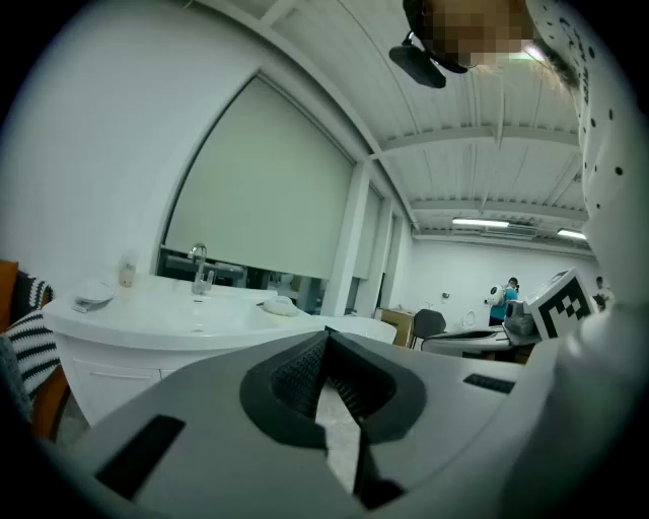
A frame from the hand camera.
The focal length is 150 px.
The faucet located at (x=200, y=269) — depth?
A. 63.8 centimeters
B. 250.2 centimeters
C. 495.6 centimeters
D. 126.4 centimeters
A.
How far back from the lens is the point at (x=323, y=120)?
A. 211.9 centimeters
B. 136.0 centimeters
B.
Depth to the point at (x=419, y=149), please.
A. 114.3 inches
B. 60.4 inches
B.
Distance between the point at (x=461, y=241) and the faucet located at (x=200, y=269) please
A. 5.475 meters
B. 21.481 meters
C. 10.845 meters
A.
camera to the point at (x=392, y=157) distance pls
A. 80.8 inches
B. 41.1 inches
A.
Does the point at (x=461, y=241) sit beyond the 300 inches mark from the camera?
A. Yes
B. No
B.
